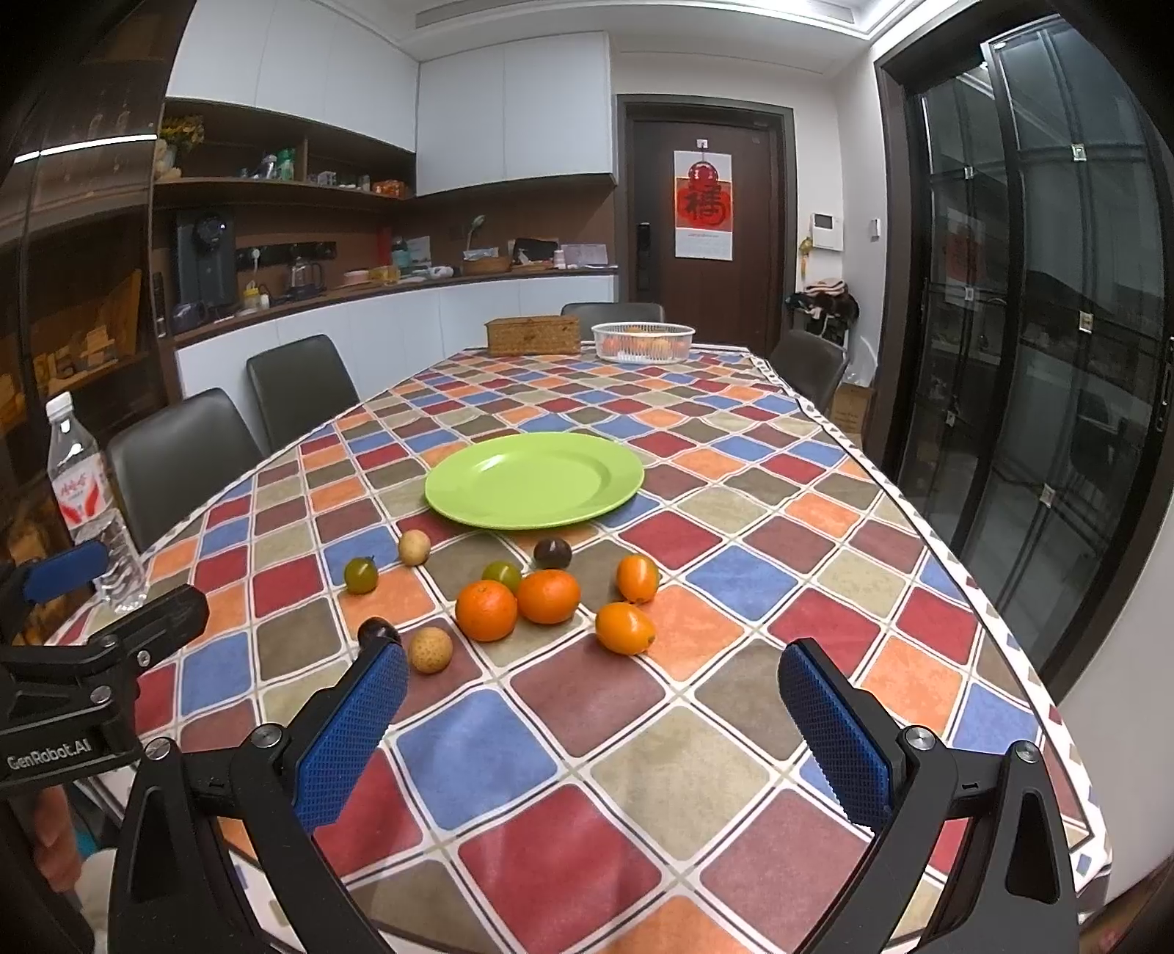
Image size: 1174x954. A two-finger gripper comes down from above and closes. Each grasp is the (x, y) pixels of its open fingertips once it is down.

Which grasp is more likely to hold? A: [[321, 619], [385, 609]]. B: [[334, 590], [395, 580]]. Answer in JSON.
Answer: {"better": "B", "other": "misses"}

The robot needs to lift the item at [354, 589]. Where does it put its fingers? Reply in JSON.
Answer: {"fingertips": [[334, 594], [394, 573]]}

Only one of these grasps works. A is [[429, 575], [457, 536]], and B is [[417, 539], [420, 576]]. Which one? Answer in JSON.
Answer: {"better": "B", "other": "misses"}

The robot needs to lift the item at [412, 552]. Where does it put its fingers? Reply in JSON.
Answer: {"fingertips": [[391, 564], [442, 551]]}

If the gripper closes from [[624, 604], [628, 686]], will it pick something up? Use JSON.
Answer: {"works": true}

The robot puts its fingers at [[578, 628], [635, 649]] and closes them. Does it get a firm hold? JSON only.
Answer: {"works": false, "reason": "finger_hits_object"}

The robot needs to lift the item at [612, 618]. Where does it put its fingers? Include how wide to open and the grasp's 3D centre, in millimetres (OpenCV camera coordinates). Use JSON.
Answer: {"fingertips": [[580, 641], [666, 636]], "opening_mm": 53, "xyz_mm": [18, 82, 269]}

